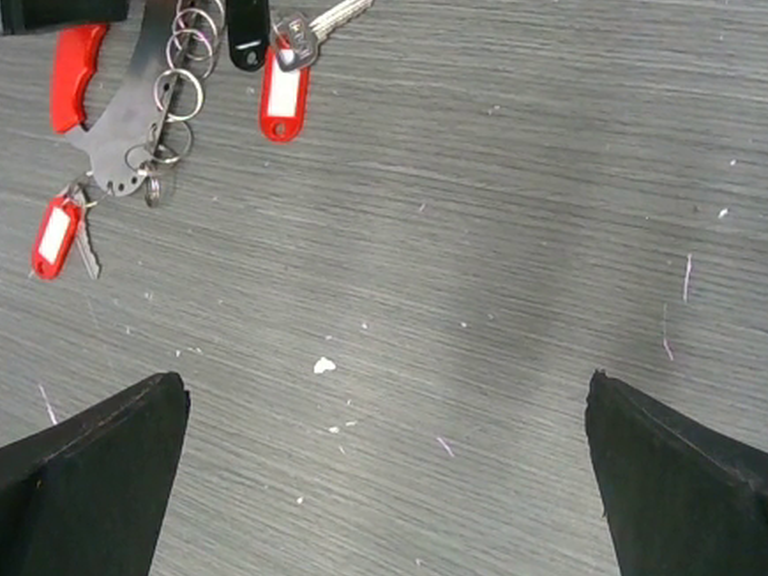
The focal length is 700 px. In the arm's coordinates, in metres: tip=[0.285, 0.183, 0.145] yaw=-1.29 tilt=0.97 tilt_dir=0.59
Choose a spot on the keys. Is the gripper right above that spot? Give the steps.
Keys: pixel (262, 22)
Going straight down, the gripper lands at: (528, 363)
Error right in the image ≈ -0.118 m
Error up in the image ≈ 0.154 m
Image right, in the arm's axes = (cos(yaw), sin(yaw)) = (cos(-1.29), sin(-1.29)) = (0.277, -0.961)
Image up, in the arm's axes = (-sin(yaw), cos(yaw)) = (0.961, 0.277)
Move = error right × image right + error up × image up = -0.118 × (0.277, -0.961) + 0.154 × (0.961, 0.277) = (0.115, 0.156) m
New position = tip + move = (0.285, 0.183) + (0.115, 0.156) = (0.400, 0.339) m
Length of the move = √(0.115² + 0.156²) = 0.194 m
Lined up (within 0.02 m)? 0.194 ≥ 0.02, so no
